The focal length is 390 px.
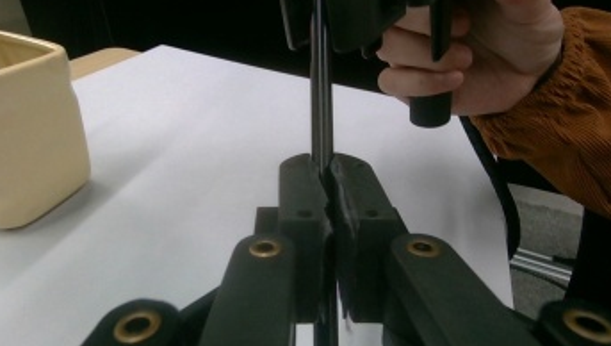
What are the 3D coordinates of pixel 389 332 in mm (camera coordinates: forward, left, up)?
(81, -17, -33)

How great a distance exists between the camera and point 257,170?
352 millimetres

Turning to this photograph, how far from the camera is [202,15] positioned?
1.05 m

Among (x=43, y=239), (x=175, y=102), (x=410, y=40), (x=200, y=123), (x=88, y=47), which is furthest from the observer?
(x=88, y=47)

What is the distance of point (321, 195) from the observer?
0.292 feet

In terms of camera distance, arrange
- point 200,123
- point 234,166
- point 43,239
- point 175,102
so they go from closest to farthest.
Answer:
point 43,239 → point 234,166 → point 200,123 → point 175,102

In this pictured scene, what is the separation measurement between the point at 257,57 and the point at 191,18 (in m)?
0.23

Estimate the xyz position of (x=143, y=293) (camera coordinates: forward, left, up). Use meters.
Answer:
(0.230, 0.098, -0.073)

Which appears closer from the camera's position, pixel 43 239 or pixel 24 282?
pixel 24 282

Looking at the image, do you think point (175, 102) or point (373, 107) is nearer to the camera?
point (175, 102)

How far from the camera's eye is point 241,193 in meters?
0.32

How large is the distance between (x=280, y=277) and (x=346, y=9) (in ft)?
0.26

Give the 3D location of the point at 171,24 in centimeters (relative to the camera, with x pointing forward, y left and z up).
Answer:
(111.3, 39.7, 44.2)

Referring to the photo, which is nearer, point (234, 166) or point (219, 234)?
point (219, 234)

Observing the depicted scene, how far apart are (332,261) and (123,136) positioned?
1.111 feet

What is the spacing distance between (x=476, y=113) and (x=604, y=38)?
9.4 centimetres

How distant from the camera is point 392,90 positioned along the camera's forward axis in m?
0.23

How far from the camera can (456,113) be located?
0.845ft

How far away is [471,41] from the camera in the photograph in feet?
0.77

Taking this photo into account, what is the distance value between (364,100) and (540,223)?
116.4 cm

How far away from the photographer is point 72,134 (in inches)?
10.46

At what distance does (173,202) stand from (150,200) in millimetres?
18

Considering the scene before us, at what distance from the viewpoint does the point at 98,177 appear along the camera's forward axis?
312 millimetres
